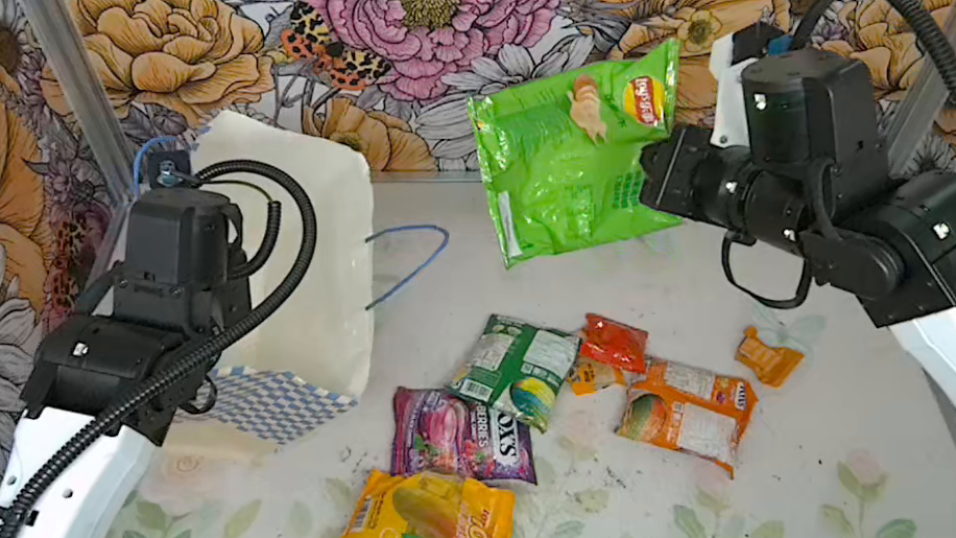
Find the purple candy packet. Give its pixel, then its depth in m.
(433, 433), 0.924 m
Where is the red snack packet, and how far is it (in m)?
(606, 341), 1.006 m
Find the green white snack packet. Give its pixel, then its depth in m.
(514, 366), 0.974 m
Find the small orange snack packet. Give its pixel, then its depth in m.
(773, 365), 1.012 m
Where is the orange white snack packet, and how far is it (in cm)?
(682, 407), 94.0 cm
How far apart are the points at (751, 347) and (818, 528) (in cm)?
22.9
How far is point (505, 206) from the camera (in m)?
0.762
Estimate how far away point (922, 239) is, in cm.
41.7
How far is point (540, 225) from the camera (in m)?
0.736
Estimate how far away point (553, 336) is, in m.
1.010
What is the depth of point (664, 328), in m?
1.058
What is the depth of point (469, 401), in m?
0.945
